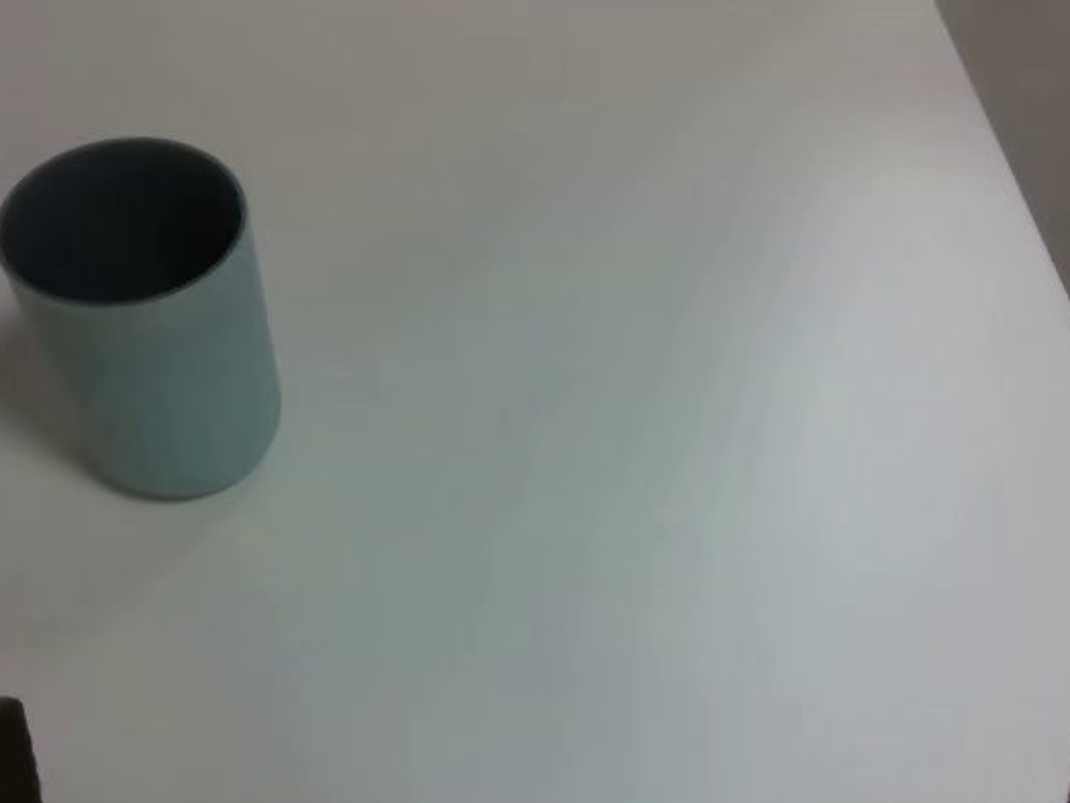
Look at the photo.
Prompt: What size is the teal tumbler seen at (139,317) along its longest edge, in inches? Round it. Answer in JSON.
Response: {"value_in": 4}

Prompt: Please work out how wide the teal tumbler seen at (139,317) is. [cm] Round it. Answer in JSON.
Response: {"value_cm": 6}

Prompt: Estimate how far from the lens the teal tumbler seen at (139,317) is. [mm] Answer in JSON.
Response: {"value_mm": 311}

